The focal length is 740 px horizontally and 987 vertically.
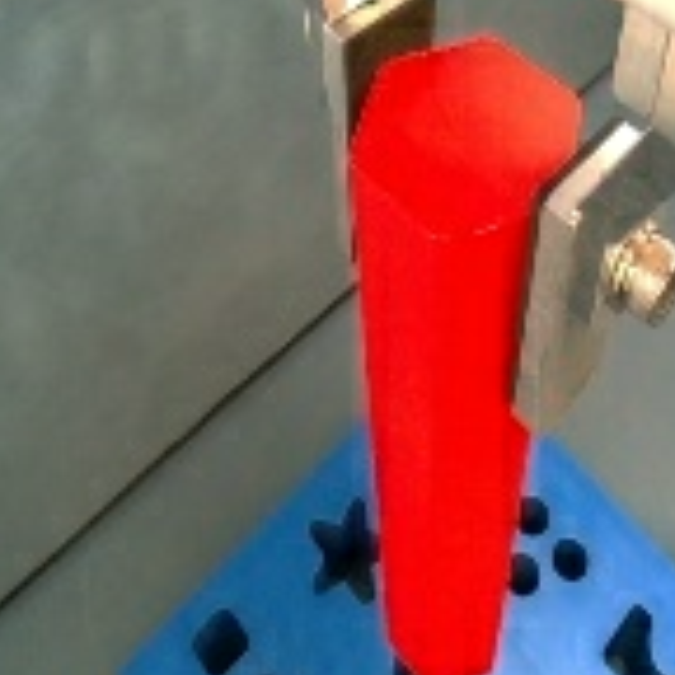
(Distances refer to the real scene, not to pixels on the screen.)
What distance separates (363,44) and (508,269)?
0.145 ft

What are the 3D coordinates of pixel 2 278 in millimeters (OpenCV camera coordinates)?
(-174, -22, 406)

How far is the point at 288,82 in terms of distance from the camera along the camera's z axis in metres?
0.484

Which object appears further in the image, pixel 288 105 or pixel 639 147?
pixel 288 105

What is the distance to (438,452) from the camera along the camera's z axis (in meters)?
0.157

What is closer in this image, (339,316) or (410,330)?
(410,330)

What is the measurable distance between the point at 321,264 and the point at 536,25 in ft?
0.752

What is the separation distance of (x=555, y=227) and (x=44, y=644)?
379 mm

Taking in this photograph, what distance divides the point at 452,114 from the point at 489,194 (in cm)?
1.8

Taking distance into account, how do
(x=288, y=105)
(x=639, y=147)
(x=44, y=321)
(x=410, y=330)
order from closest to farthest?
(x=639, y=147) < (x=410, y=330) < (x=44, y=321) < (x=288, y=105)

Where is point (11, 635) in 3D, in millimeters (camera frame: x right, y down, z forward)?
(-180, 124, 414)

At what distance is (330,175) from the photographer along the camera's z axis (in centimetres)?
50.0

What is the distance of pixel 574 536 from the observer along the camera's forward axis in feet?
1.189

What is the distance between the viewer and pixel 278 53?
0.481 metres

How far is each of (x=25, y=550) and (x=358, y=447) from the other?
193mm

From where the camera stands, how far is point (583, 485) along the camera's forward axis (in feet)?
1.233

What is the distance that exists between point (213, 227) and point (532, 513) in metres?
0.230

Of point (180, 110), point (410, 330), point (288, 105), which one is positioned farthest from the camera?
point (288, 105)

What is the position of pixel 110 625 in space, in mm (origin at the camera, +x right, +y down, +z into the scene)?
(-126, 121, 412)

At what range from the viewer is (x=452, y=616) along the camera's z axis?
0.207 metres

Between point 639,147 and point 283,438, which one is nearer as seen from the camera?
point 639,147

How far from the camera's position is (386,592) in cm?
22.5

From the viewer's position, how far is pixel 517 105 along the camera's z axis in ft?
0.449
